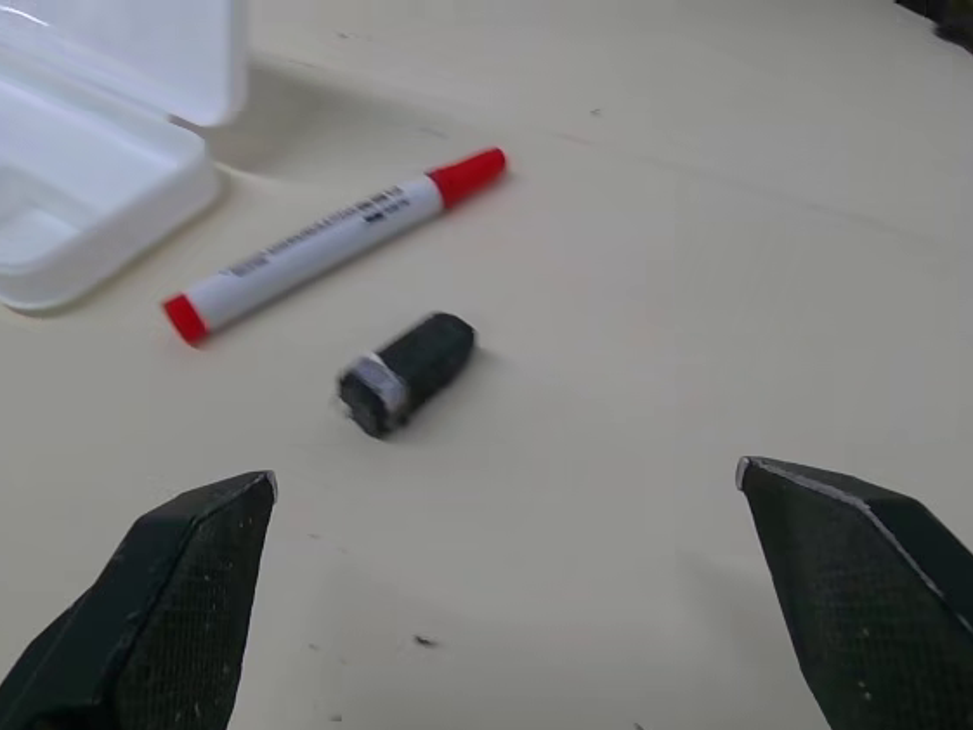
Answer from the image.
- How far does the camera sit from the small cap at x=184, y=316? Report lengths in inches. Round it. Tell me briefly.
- The distance from the camera to the small cap at x=184, y=316 is 8 in.
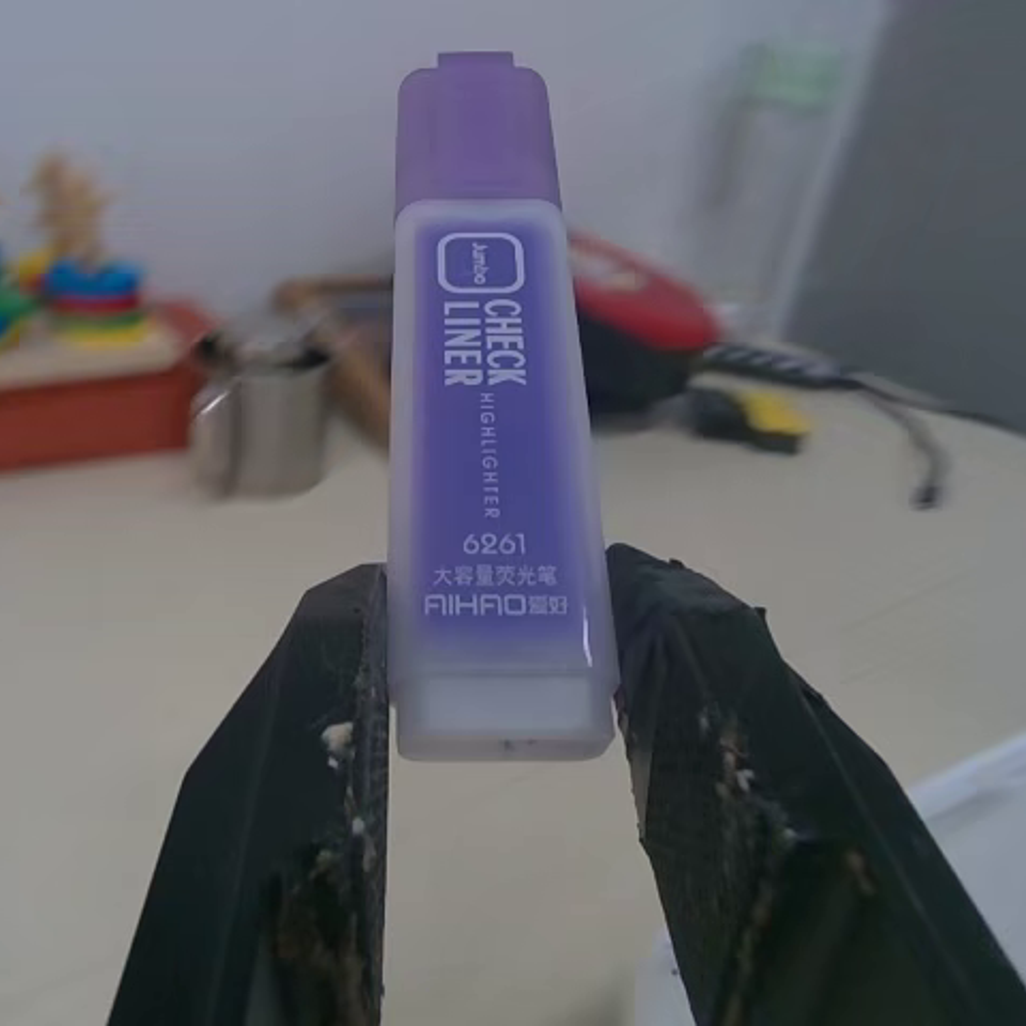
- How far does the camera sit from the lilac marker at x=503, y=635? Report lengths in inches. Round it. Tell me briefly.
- The distance from the camera to the lilac marker at x=503, y=635 is 4 in.
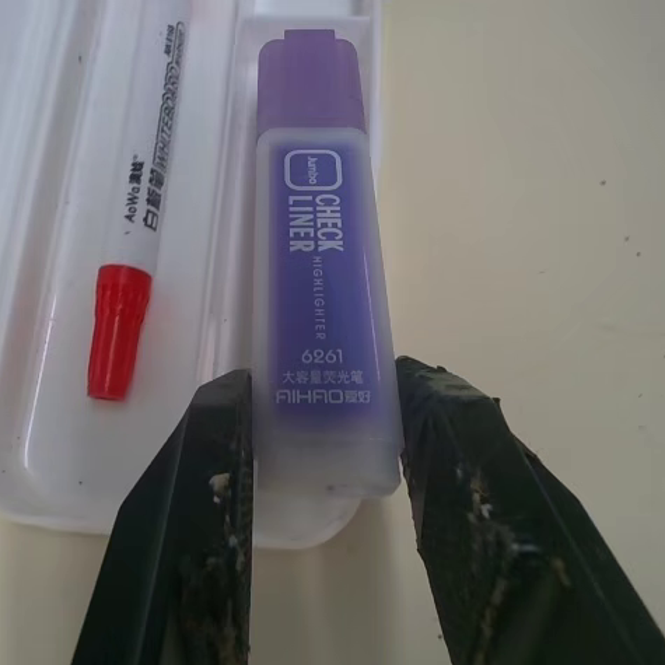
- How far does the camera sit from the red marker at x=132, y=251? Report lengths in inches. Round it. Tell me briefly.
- The distance from the camera to the red marker at x=132, y=251 is 5 in.
